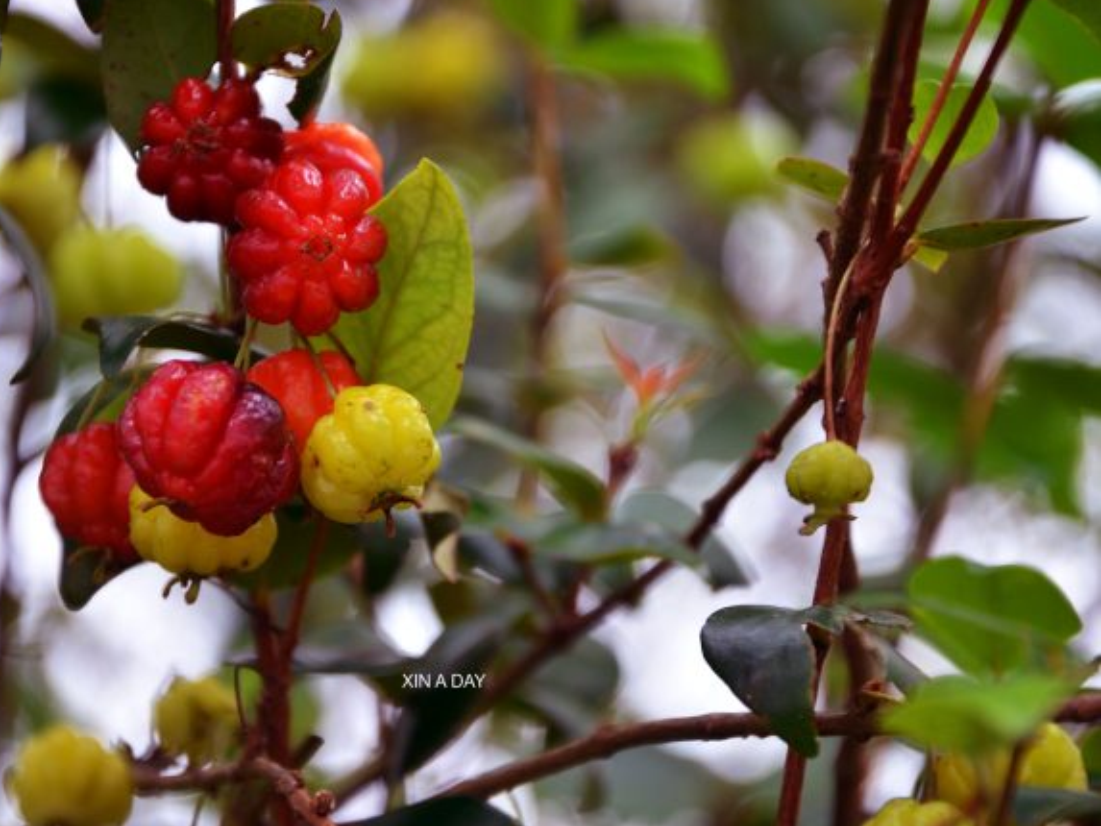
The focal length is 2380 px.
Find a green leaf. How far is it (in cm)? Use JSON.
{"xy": [417, 294], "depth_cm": 37.8}
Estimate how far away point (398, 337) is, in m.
0.380
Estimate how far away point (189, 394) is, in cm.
34.5
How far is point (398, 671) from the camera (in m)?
0.420
